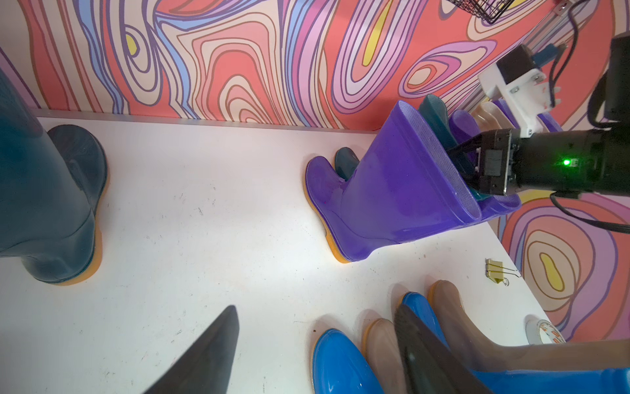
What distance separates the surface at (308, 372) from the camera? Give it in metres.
0.346 m.
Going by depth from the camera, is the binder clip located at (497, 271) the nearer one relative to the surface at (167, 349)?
No.
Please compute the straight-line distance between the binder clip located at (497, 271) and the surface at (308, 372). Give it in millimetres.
552 mm.
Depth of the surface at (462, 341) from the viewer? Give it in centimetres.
40.0 cm.
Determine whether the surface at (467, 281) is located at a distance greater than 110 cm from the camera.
No.
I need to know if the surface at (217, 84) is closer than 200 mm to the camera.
No.
